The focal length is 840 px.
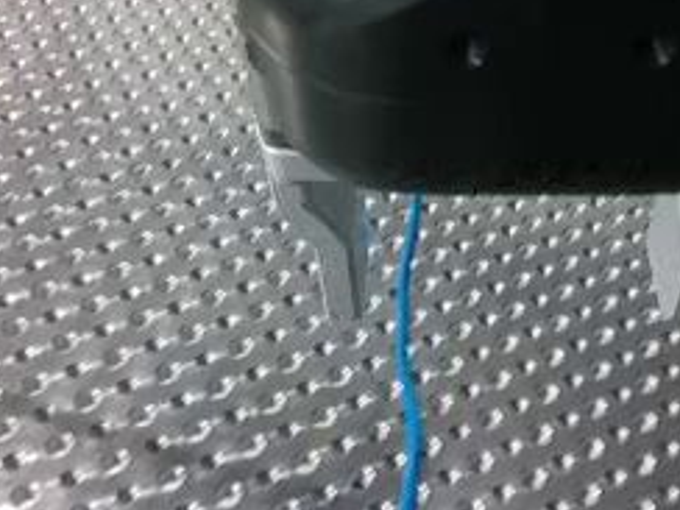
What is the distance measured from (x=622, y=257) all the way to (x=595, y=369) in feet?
0.230

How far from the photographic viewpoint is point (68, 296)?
34.8cm

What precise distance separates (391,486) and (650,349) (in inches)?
5.32

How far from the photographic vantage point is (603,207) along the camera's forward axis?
412mm

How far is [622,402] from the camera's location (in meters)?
0.330

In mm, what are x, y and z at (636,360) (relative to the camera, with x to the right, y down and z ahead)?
(125, 45, 345)

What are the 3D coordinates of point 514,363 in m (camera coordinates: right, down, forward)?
(0.071, 0.044, 0.339)

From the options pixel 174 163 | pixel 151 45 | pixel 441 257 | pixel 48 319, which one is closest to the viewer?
pixel 48 319

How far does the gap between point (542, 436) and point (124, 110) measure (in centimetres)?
25.7

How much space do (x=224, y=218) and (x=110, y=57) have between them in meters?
0.135

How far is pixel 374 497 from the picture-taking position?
295 mm

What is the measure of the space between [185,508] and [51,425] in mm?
57

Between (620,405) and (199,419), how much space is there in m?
0.162

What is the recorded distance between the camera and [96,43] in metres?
0.471

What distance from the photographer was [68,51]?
0.463 meters

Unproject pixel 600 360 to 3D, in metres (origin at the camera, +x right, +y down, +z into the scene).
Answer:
(0.108, 0.044, 0.344)

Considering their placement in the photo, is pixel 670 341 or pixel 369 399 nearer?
pixel 369 399

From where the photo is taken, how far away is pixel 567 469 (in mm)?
310

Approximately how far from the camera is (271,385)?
324 millimetres

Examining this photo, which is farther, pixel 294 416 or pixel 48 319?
pixel 48 319

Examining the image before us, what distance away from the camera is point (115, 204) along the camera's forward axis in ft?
1.268

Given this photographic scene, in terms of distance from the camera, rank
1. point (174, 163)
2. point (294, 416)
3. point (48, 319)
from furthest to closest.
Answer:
point (174, 163), point (48, 319), point (294, 416)

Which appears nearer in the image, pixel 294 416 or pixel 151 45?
pixel 294 416
